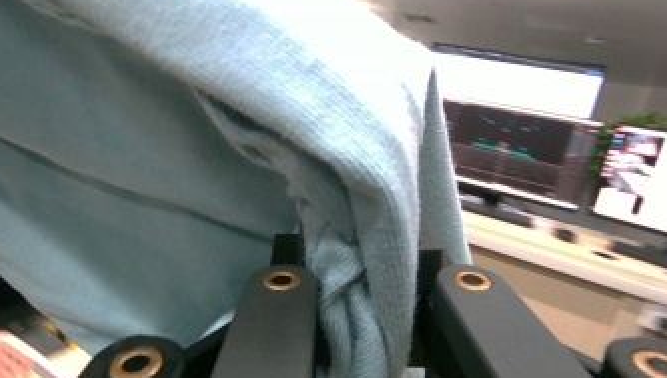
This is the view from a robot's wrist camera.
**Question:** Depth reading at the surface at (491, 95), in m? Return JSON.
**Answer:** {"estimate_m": 4.85}

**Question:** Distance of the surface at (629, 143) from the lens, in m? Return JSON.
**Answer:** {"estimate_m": 1.64}

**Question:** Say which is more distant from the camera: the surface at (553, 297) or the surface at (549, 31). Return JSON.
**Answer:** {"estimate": "surface at (549, 31)"}

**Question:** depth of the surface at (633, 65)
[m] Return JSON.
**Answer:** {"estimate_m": 5.33}

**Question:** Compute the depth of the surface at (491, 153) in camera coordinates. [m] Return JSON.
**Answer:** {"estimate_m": 1.86}

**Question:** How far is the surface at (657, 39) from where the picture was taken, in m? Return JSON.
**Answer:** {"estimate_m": 4.82}

